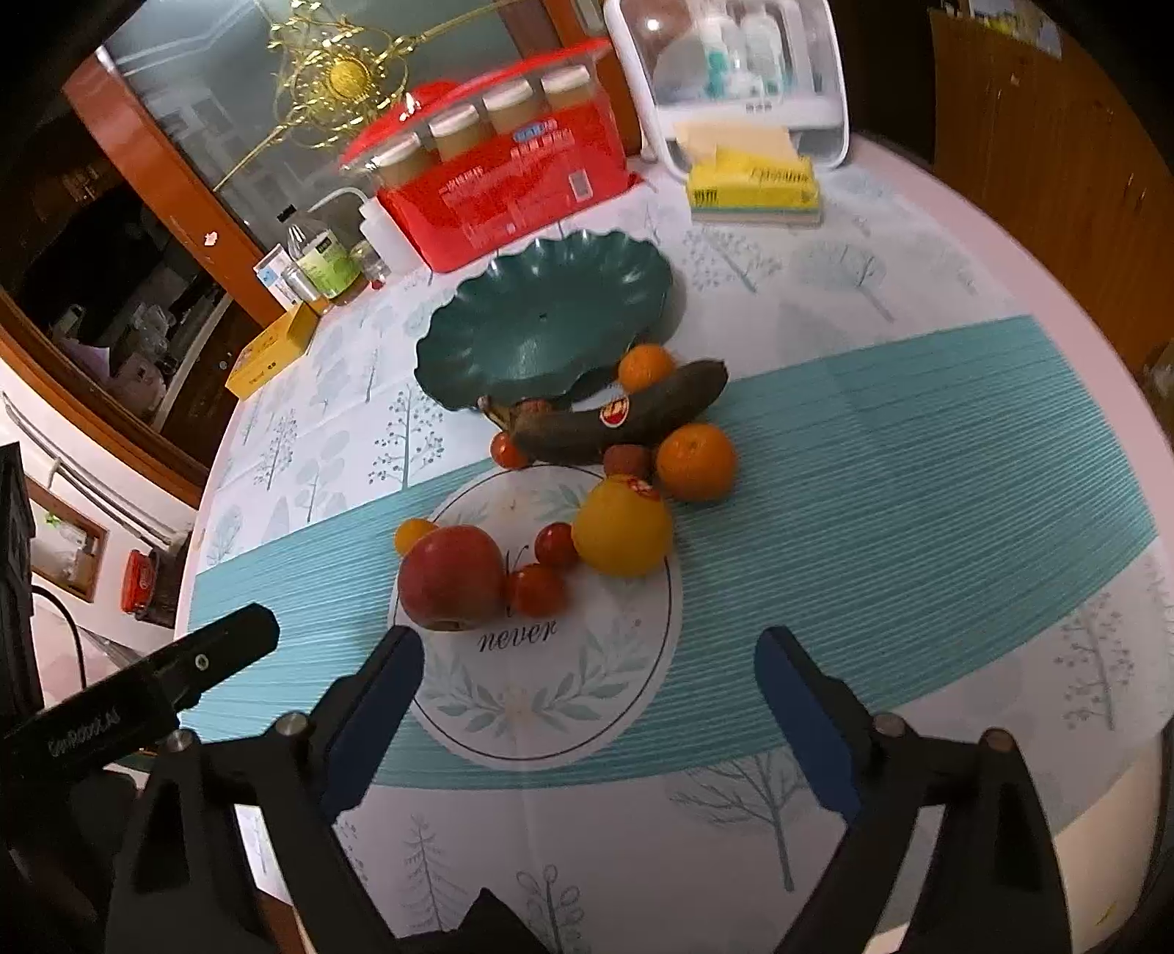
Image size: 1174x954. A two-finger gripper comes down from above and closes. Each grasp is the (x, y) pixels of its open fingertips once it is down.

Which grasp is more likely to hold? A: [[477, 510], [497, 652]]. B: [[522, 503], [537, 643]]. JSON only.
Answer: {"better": "A", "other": "slips"}

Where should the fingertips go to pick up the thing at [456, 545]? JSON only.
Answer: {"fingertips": [[476, 522], [486, 640]]}

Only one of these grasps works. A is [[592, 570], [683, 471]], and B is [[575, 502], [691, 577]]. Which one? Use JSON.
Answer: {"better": "B", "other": "blocked"}

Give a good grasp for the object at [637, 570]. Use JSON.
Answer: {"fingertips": [[571, 573], [685, 503]]}

